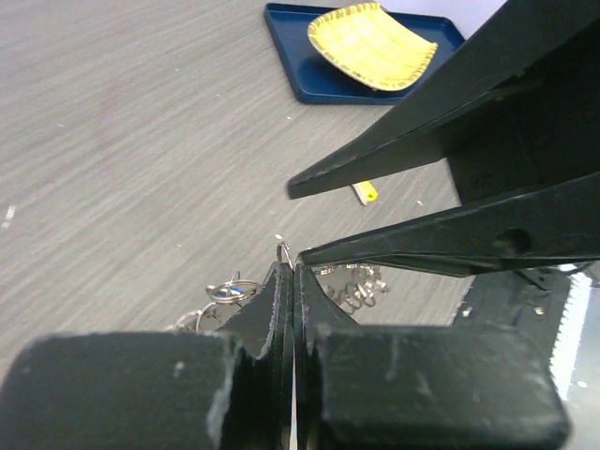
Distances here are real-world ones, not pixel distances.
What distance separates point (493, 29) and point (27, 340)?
34.2cm

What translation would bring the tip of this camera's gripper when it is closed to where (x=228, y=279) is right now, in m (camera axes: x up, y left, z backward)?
(-0.030, 0.063, -0.187)

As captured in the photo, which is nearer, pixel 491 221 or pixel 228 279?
pixel 491 221

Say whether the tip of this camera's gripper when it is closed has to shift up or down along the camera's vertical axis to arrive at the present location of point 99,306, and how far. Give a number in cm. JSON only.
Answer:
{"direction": "down", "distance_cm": 4.6}

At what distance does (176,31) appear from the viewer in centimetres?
49.3

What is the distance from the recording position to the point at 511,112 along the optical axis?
0.126 metres

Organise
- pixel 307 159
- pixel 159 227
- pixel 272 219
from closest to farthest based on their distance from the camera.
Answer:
1. pixel 159 227
2. pixel 272 219
3. pixel 307 159

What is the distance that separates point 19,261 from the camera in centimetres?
30.0

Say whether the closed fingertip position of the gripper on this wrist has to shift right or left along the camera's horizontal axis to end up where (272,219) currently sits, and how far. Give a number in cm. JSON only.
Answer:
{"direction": "left", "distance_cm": 2.6}

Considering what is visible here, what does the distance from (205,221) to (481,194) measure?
10.52 inches

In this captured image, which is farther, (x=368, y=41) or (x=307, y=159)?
(x=368, y=41)

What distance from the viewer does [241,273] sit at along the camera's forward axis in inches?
13.50

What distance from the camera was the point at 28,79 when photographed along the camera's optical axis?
394mm

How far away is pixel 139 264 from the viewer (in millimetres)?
323

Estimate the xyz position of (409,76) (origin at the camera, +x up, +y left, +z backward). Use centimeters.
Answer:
(21.8, -15.7, -53.0)

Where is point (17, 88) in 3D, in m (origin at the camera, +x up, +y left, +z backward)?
(0.146, 0.299, -0.384)

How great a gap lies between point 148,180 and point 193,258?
98 millimetres

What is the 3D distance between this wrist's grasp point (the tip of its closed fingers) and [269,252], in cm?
21.3

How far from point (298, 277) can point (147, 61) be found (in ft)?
1.432

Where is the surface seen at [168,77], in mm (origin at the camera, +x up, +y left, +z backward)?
(183, 162, -446)

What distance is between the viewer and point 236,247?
35.5 cm

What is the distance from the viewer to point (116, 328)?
0.293 metres

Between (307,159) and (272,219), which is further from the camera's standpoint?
(307,159)

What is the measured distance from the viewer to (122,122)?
1.300ft

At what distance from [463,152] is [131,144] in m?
0.341

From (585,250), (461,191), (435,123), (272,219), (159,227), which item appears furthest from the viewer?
(272,219)

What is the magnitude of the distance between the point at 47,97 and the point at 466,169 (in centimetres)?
42.7
